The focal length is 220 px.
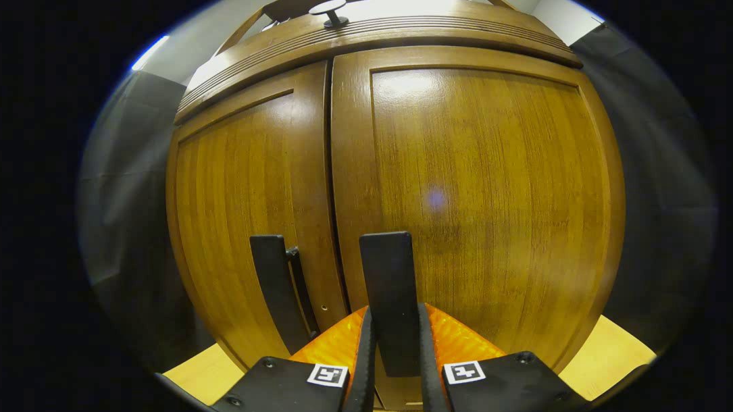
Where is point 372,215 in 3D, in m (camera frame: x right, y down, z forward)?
(0.004, 0.007, 0.155)

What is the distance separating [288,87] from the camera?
170mm

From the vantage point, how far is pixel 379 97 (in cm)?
14.9

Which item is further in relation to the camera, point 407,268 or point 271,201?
point 271,201

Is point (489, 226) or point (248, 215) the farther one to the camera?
point (248, 215)

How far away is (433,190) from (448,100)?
81 mm

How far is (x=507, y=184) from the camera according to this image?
5.18 inches

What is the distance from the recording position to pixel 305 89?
0.545 feet

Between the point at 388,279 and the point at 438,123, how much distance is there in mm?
126

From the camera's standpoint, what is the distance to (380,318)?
11.9cm

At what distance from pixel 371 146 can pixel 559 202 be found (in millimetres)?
157

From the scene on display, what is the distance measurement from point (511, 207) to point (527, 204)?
0.050 ft

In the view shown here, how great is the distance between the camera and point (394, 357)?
0.115 metres

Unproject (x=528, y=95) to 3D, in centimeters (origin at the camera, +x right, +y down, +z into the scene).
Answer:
(13.1, -11.0, 12.1)

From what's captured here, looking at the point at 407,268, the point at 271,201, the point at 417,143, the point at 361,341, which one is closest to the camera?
the point at 361,341

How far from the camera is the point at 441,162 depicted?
142mm

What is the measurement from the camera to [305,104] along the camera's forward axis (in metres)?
0.166

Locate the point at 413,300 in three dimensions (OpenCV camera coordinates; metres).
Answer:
(0.027, 0.064, 0.116)

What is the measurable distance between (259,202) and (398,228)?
0.125 metres

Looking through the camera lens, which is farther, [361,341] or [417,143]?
[417,143]

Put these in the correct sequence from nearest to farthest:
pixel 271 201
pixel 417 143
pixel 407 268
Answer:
1. pixel 407 268
2. pixel 417 143
3. pixel 271 201

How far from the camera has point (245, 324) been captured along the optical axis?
0.201m

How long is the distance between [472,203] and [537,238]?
6.4 cm
